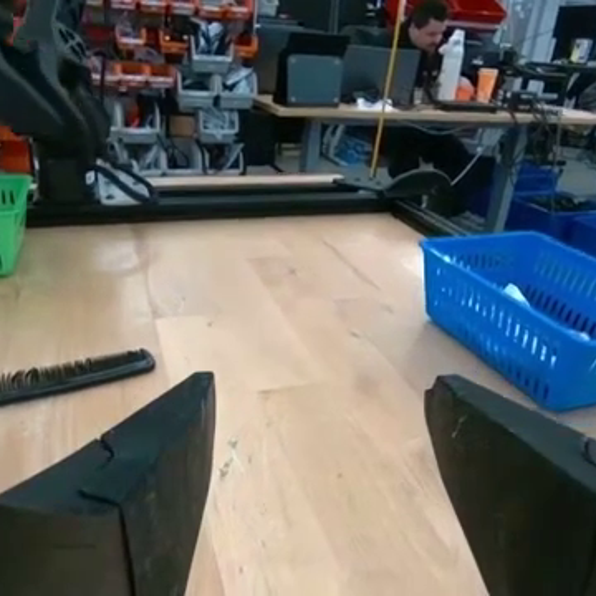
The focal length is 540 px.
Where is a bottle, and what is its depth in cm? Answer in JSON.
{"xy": [451, 50], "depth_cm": 234.0}
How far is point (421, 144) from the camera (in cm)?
271.3
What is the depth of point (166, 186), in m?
0.612
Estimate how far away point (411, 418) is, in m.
0.300
